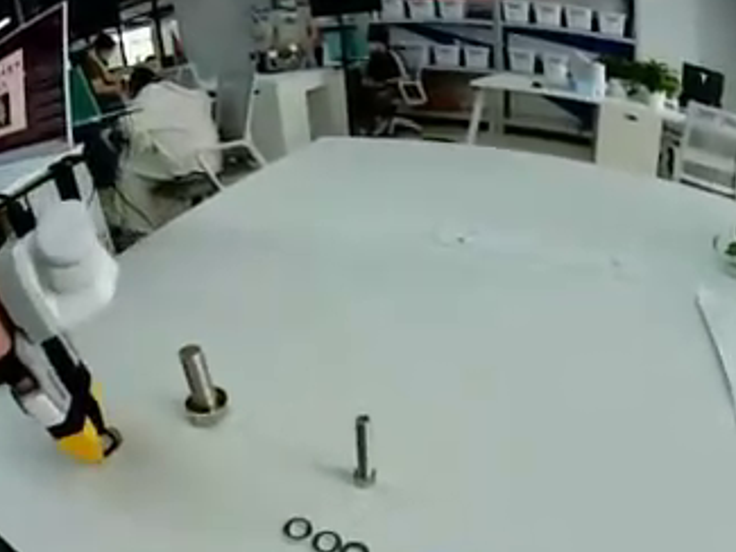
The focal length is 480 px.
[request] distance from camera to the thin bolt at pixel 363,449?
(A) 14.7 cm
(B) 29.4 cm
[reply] (B) 29.4 cm
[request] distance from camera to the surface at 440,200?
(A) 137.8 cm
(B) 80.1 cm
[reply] (B) 80.1 cm
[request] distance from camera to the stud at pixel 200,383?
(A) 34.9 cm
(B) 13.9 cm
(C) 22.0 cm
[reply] (A) 34.9 cm
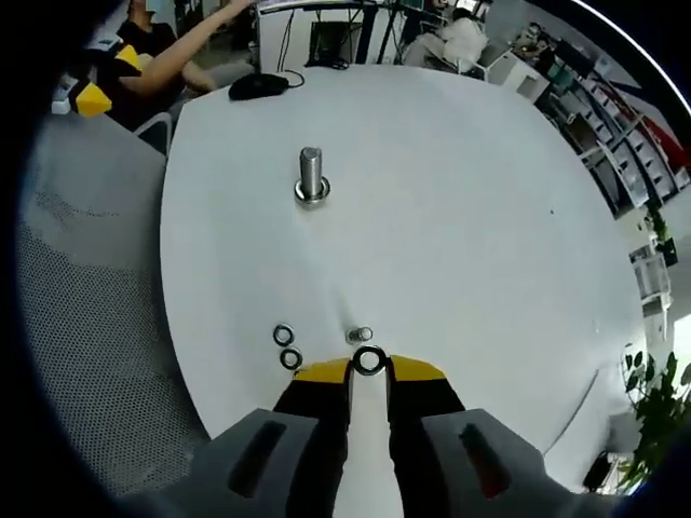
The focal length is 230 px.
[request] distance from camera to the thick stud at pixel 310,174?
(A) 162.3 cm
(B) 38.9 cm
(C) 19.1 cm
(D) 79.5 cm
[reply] (C) 19.1 cm
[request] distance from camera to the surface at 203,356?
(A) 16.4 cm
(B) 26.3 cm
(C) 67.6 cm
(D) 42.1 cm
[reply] (A) 16.4 cm
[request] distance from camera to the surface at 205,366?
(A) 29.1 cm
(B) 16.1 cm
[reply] (B) 16.1 cm
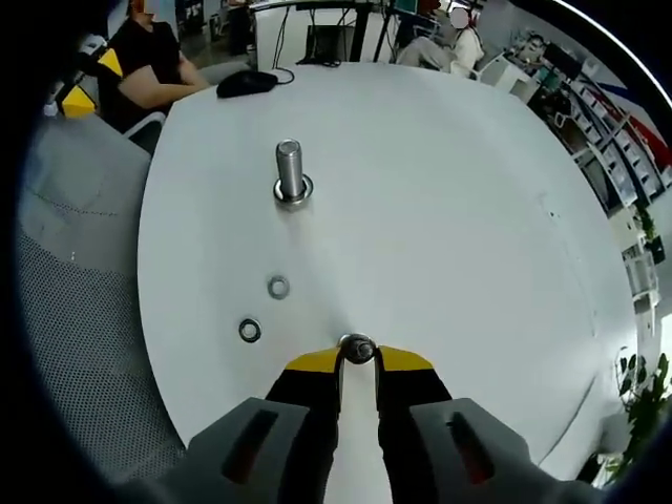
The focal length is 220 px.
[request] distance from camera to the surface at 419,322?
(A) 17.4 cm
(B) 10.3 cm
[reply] (A) 17.4 cm
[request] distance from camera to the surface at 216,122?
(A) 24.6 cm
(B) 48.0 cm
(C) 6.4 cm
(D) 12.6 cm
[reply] (A) 24.6 cm
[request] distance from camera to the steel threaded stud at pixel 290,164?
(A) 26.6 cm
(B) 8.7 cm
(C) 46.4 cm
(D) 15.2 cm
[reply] (D) 15.2 cm
